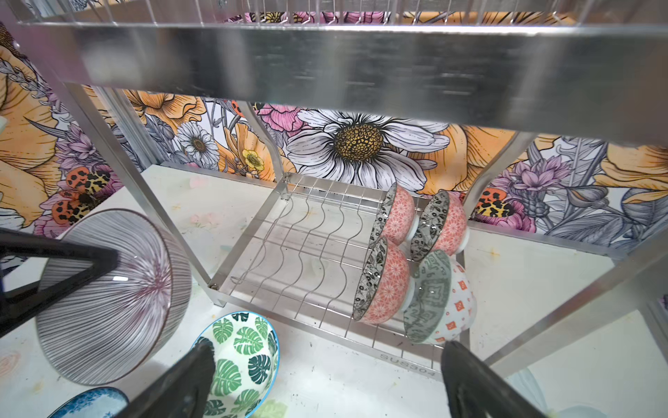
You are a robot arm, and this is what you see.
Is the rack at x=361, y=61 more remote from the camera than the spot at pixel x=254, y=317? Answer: Nope
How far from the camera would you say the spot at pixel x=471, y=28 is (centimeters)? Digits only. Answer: 7.8
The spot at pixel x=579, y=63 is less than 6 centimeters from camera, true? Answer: Nope
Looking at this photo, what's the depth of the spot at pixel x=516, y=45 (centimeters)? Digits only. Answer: 7.6
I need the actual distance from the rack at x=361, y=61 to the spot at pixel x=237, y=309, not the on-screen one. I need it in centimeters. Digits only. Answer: 39.9
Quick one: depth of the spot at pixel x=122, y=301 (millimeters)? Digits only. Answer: 205
